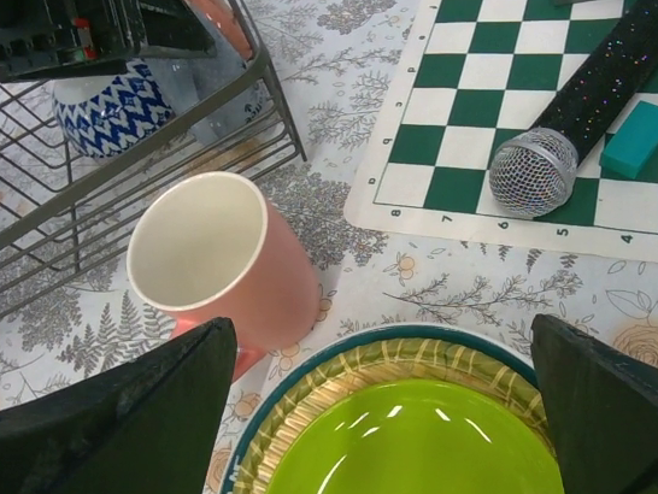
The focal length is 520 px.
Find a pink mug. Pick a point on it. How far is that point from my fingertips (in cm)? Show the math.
Where the fingertips would meet: pixel (381, 329), depth ≈ 14.9 cm
Pink mug: pixel (218, 262), depth ≈ 32.4 cm
Forward = object depth - fingertip depth = 32.4 - 14.9 = 17.5 cm
Right of the fingertips ≈ -10.2 cm
Down from the fingertips ≈ -2.0 cm
Straight-line distance = sqrt(forward^2 + right^2 + down^2) = sqrt(17.5^2 + (-10.2)^2 + (-2.0)^2) = 20.4 cm
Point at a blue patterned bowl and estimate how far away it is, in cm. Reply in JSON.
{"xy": [111, 109], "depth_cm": 41.8}
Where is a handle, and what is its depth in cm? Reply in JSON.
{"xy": [250, 354], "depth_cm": 31.6}
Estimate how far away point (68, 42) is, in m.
0.267
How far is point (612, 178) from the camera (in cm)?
33.2
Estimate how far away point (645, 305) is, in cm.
29.3
